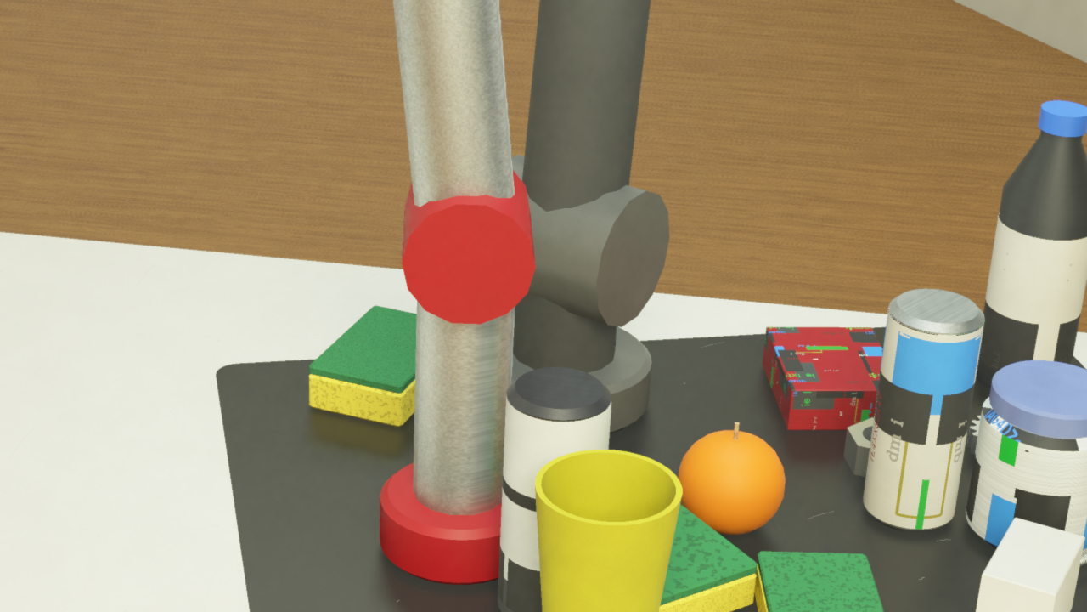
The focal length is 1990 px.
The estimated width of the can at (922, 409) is 0.05 meters.
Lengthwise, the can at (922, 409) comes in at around 0.14 meters.
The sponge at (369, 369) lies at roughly 1.24 meters from the camera.
